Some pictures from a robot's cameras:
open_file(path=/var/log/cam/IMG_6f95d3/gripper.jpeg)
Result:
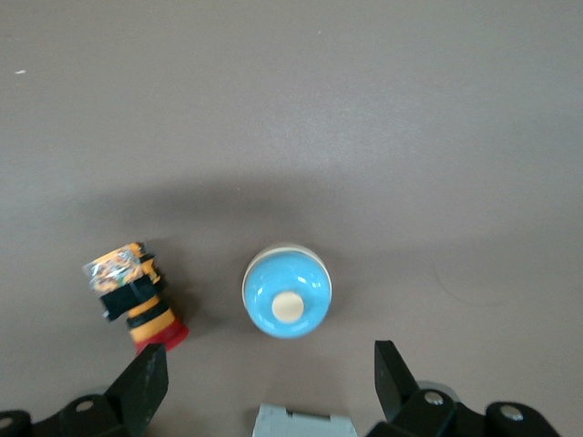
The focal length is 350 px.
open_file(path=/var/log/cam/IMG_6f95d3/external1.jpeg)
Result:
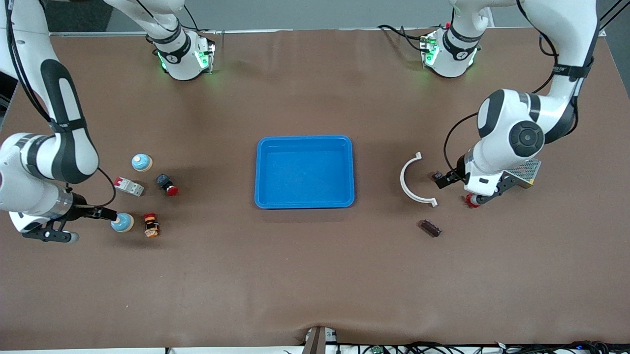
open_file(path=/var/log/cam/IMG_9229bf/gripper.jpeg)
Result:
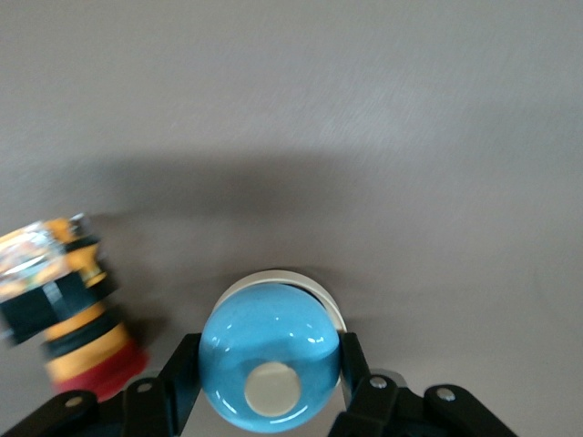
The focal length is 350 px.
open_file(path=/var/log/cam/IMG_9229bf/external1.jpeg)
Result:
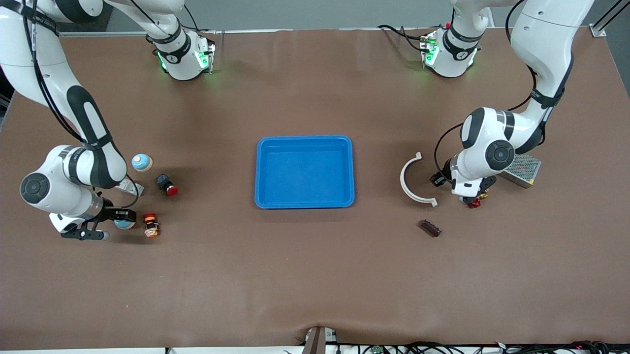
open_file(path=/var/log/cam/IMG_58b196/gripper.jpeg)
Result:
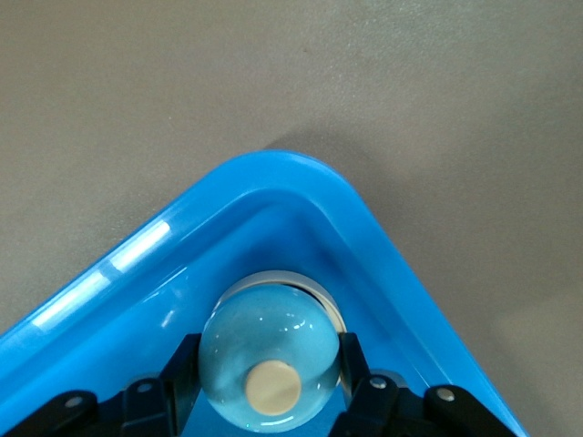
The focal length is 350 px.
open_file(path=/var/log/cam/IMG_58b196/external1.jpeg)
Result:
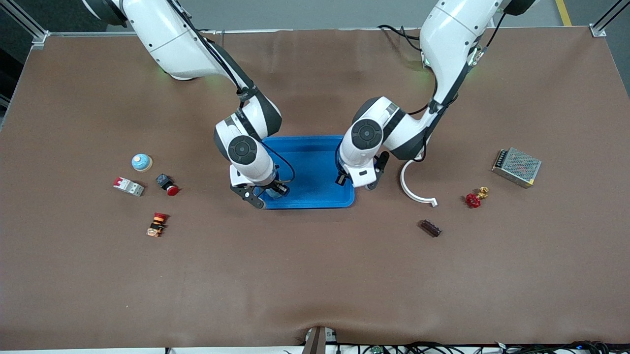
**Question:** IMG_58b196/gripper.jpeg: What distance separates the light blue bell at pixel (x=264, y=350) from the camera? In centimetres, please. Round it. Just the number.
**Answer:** 12

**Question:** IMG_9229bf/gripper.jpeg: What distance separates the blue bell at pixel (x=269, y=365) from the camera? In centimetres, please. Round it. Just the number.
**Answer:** 12

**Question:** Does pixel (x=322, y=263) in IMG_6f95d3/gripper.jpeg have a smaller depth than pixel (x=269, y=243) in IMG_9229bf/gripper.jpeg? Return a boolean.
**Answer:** False

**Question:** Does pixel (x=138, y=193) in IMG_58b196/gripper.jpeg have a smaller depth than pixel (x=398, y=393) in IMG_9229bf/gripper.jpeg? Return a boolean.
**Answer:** False

